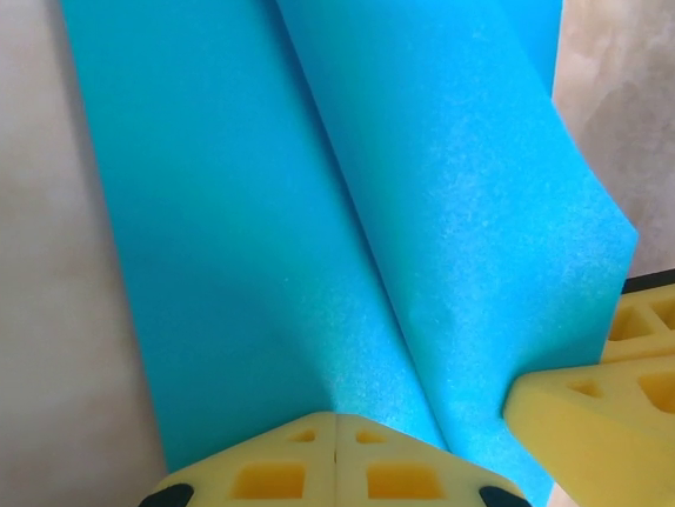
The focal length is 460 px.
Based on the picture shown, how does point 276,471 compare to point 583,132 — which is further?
point 583,132

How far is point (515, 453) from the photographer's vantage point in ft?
0.337

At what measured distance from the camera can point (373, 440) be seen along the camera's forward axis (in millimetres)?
78

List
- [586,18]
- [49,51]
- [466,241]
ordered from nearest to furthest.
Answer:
[49,51] < [466,241] < [586,18]

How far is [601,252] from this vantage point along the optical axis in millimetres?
89

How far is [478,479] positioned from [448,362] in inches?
1.15

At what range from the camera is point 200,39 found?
6.4 centimetres

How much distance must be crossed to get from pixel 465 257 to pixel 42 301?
67 mm

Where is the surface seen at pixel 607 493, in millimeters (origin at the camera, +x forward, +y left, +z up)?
(76, -45, -40)

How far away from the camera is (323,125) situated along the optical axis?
7.7 cm

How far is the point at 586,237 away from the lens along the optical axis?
0.286ft

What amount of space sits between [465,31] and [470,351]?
0.188 feet

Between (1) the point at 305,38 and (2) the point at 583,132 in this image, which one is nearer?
(1) the point at 305,38

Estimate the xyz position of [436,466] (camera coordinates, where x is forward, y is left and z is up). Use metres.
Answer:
(0.068, -0.015, -0.032)

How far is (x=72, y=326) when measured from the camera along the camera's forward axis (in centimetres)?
6.3

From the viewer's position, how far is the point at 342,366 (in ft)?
0.287

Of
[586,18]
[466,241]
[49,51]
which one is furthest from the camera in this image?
[586,18]

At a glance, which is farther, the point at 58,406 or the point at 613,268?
the point at 613,268

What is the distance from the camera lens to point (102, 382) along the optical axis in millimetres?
67

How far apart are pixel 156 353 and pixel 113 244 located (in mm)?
18

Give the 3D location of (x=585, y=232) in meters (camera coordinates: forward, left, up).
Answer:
(0.087, -0.046, 0.004)

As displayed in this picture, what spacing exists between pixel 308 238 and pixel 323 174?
0.011m
